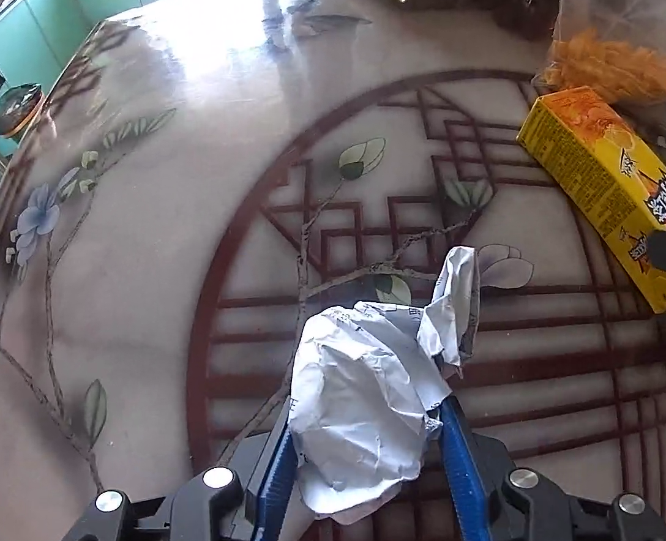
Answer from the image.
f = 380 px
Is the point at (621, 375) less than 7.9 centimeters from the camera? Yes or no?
No.
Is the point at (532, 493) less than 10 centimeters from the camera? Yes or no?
Yes.
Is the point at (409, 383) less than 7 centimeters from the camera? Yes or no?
No.
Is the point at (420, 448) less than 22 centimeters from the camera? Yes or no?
Yes.
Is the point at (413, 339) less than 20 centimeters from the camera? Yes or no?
Yes.
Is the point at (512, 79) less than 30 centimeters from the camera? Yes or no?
Yes.
